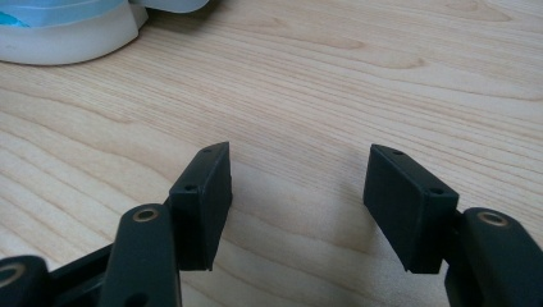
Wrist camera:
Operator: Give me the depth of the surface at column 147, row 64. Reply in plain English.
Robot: About 143 mm.
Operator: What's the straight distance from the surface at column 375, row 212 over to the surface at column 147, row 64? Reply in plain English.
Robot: Around 129 mm, point to point.
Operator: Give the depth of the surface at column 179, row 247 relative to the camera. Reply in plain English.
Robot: About 69 mm from the camera.
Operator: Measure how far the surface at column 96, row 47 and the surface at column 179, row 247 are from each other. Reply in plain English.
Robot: Looks like 118 mm.
